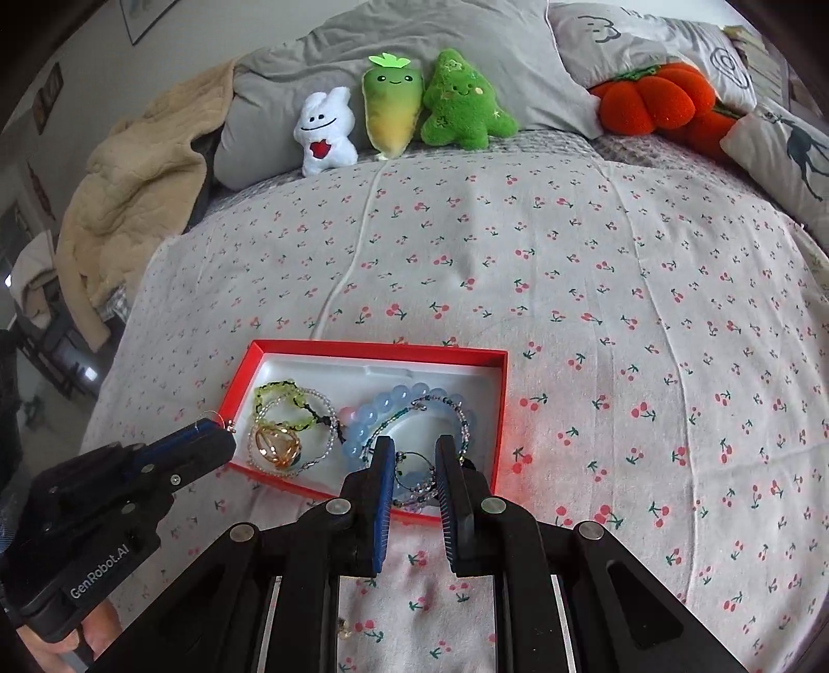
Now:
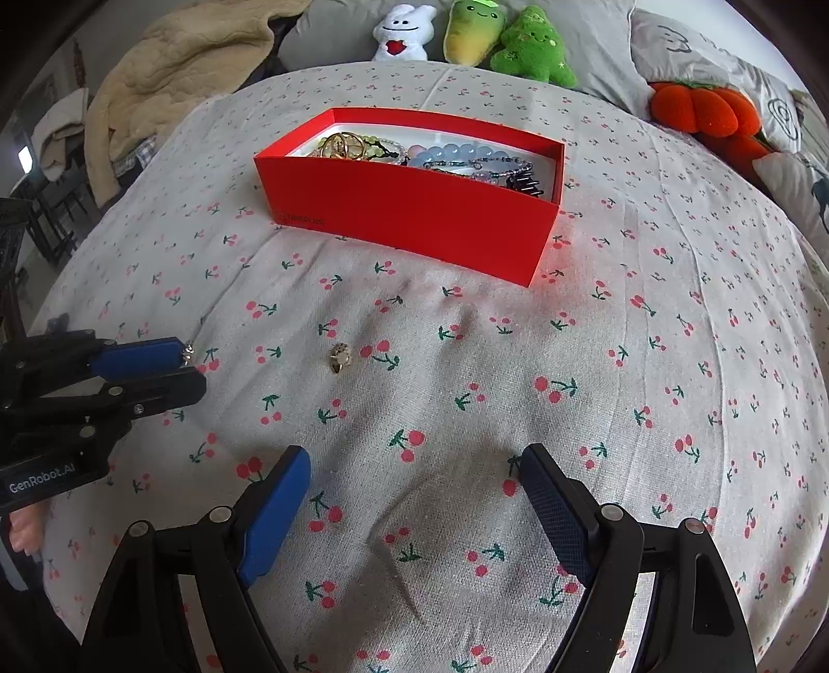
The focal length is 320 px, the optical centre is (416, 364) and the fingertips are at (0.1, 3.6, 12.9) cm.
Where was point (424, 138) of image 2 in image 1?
[353, 374]
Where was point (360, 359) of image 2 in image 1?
[356, 633]
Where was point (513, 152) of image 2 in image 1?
[452, 381]
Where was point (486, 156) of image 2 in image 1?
[424, 395]
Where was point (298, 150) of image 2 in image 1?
[238, 420]
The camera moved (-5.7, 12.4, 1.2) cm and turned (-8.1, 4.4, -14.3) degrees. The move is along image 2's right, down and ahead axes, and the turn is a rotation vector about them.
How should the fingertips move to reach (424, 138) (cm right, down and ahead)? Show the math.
In image 1: (353, 374)
Lens distortion: too large to triangulate
Depth by eye ≈ 18.2 cm
Right of the camera ≈ 0.5 cm
Down from the camera ≈ -15.7 cm
From the fingertips = (right, down, depth) - fingertips = (0.5, -15.7, 18.2) - (0.1, 3.6, 12.9) = (0.4, -19.3, 5.3) cm
Between the fingers? no
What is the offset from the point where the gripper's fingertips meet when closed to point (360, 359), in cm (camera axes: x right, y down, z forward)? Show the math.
In image 1: (356, 633)
Lens distortion: too large to triangulate
Depth by eye ≈ 14.2 cm
Right of the camera = (x - centre x) · depth / focal length = (360 - 416) · 14.2 / 320 = -2.5 cm
Down from the camera = (y - centre y) · depth / focal length = (359 - 364) · 14.2 / 320 = -0.2 cm
From the fingertips = (right, down, depth) - fingertips = (-2.5, -0.2, 14.2) - (0.1, 3.6, 12.9) = (-2.6, -3.8, 1.3) cm
Between the fingers? no
